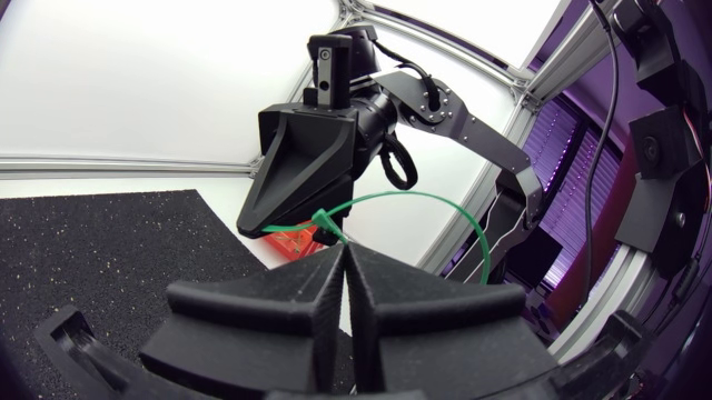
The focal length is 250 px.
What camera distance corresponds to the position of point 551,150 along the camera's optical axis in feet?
6.54

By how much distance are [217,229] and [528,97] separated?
938 millimetres

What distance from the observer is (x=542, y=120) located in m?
2.02

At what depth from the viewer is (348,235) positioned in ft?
2.83

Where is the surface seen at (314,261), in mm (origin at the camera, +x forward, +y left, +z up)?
(75, 10, -25)

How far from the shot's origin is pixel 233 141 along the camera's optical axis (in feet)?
2.64

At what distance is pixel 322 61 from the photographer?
142 mm

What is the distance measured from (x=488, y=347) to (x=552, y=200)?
8.798 feet

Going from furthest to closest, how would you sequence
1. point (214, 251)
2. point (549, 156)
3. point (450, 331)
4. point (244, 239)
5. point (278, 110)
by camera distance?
point (549, 156)
point (244, 239)
point (214, 251)
point (278, 110)
point (450, 331)

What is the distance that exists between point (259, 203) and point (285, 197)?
1.3 centimetres

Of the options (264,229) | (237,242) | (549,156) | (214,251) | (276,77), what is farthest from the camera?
(549,156)

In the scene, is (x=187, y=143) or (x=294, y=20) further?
(x=294, y=20)

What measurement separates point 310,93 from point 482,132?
0.23m

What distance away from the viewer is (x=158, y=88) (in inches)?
18.20

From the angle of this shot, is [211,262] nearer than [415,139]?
Yes

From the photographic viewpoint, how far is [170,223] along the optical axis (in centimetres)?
43.6

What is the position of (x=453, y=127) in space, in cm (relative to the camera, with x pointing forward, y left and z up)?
(26.3, -12.2, 6.1)

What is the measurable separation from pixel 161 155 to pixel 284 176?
0.66m

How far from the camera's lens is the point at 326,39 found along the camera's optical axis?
13.5 centimetres

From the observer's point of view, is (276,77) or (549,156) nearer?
(276,77)

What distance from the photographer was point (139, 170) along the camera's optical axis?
0.49 metres

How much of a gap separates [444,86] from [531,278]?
6.394 ft

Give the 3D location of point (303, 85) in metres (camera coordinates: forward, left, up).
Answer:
(0.886, 0.158, 0.359)
